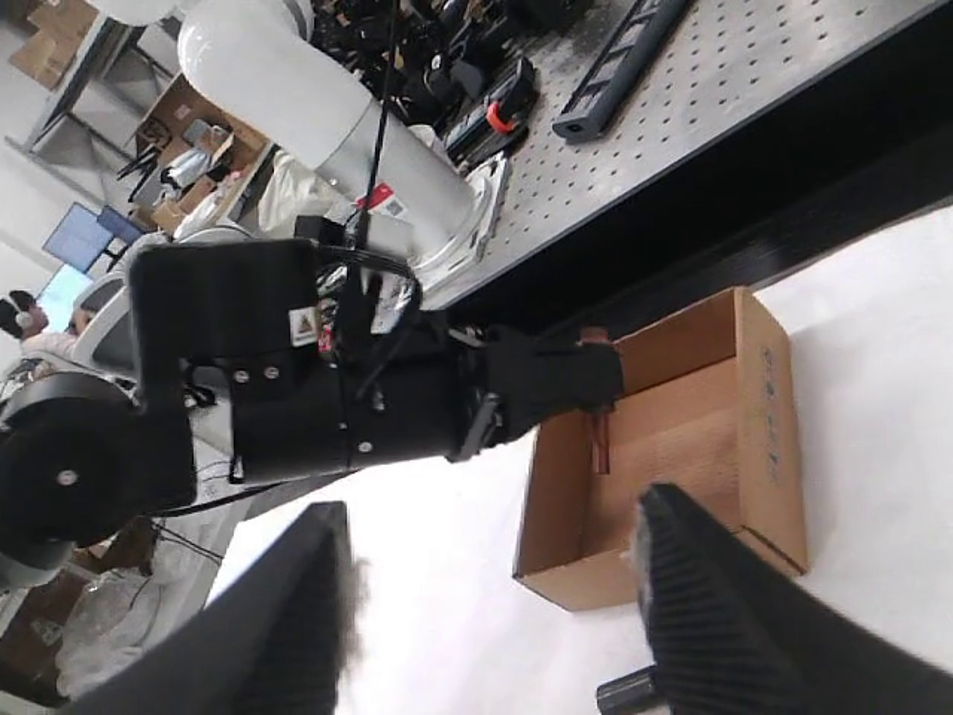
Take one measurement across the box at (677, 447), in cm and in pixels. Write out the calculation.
Physical size ~ 15.5 cm
Endpoints: (533, 461), (797, 436)
Apparent size = sqrt((797 - 533)**2 + (461 - 436)**2) = 265 px
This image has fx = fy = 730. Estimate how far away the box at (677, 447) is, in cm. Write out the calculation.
Distance = focal length * physical size / apparent size = 730 * 15.5 / 265 = 42.7 cm
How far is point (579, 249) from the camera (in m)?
0.60
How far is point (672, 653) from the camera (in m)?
0.10
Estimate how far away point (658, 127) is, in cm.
57.4
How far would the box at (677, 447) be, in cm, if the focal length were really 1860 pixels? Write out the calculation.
Distance = focal length * physical size / apparent size = 1860 * 15.5 / 265 = 108.8 cm
